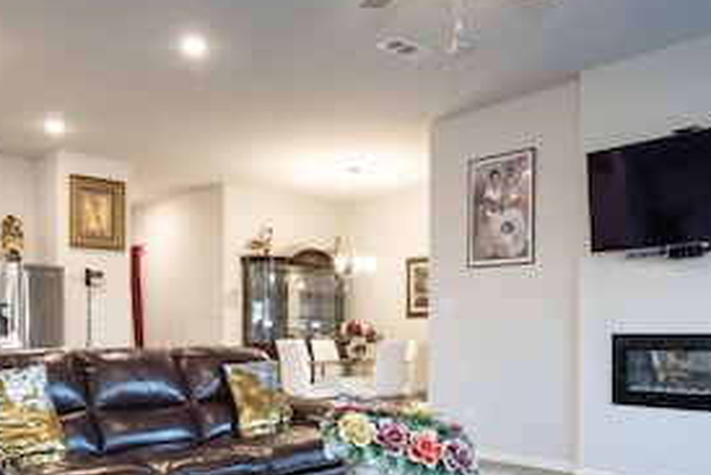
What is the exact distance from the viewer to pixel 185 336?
892cm

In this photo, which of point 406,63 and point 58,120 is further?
point 58,120

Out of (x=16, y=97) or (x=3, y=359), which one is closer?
(x=3, y=359)

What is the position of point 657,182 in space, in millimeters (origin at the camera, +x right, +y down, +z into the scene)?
(1957, -316, 4601)

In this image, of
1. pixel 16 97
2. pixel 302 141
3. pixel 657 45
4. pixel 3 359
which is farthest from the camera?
pixel 302 141

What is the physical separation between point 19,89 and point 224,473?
3939 millimetres

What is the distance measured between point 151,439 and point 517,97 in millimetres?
3979

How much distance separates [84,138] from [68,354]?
3958mm

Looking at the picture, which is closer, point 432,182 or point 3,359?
point 3,359

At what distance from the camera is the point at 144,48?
4.77 metres

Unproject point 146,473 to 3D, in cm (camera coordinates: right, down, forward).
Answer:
(-88, 100, 272)

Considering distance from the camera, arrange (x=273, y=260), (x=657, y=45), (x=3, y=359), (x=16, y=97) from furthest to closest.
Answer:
(x=273, y=260), (x=16, y=97), (x=657, y=45), (x=3, y=359)

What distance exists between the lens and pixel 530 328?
544cm

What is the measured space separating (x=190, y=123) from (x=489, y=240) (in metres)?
2.88

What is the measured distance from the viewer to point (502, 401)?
5.52 metres

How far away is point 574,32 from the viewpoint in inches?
180

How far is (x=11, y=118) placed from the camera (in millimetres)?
6210

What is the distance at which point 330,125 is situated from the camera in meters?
6.47

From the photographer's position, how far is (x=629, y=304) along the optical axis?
15.6ft

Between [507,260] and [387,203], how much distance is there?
12.7 feet

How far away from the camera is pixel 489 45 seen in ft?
15.6

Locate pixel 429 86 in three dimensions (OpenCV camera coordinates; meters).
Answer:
(0.56, -1.11, 5.52)

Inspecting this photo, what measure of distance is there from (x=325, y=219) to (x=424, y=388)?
289 centimetres
